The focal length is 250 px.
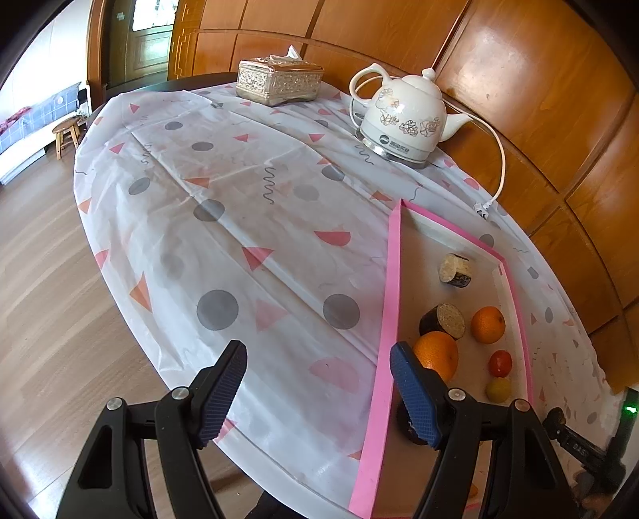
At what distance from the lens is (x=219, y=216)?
0.206m

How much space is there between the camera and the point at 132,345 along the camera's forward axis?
0.153m

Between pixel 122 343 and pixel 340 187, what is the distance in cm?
28.6

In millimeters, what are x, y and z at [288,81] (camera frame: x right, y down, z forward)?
(-60, -405, 381)

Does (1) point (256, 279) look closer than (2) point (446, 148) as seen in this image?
Yes

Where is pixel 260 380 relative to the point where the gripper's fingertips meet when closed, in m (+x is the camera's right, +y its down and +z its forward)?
(-0.037, 0.031, 0.014)

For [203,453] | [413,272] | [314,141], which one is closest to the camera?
[203,453]

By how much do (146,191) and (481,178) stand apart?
0.595m

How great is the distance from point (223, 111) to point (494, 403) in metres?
0.570

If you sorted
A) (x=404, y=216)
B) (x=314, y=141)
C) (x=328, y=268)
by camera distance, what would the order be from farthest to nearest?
(x=314, y=141)
(x=404, y=216)
(x=328, y=268)

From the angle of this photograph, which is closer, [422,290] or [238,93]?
[422,290]

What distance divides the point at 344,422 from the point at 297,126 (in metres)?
0.421

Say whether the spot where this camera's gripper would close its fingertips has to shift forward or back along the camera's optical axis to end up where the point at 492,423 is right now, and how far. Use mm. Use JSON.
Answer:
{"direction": "back", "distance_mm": 74}

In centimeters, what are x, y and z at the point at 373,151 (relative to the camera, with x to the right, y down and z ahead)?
(10.1, -23.0, 39.3)

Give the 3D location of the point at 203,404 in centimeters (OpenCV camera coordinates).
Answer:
(-3.7, 4.1, 6.6)

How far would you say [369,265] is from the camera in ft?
0.739

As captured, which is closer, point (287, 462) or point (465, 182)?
point (287, 462)

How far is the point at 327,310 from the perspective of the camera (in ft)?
0.608

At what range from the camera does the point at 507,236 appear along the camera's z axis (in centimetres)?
38.9

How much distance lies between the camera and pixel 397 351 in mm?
105

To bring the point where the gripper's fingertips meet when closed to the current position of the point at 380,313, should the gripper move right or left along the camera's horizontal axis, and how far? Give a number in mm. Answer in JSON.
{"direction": "right", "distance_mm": 53}

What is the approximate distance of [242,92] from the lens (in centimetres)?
40.3

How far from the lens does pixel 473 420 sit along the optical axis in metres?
0.056

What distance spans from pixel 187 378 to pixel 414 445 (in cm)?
17.3

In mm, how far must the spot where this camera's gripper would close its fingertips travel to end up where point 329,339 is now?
44

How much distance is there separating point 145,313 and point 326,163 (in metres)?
0.277

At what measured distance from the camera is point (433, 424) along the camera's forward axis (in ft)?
0.206
